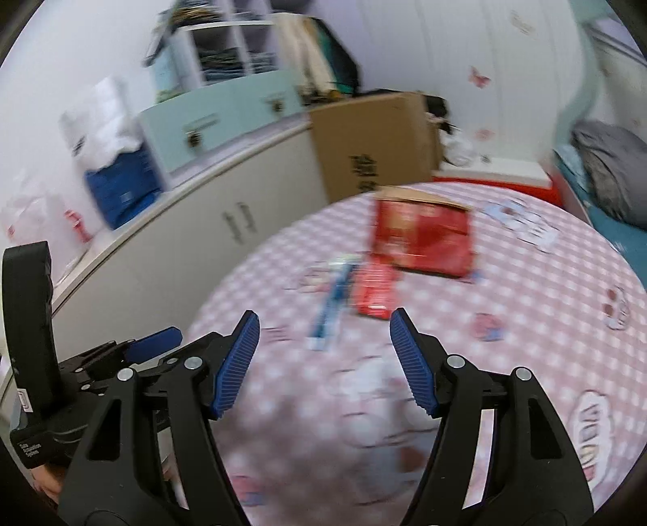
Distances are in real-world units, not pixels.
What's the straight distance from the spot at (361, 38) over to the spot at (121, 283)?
66.7 inches
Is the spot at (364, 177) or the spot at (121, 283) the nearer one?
The spot at (121, 283)
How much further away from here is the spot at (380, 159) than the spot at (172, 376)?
34.5 inches
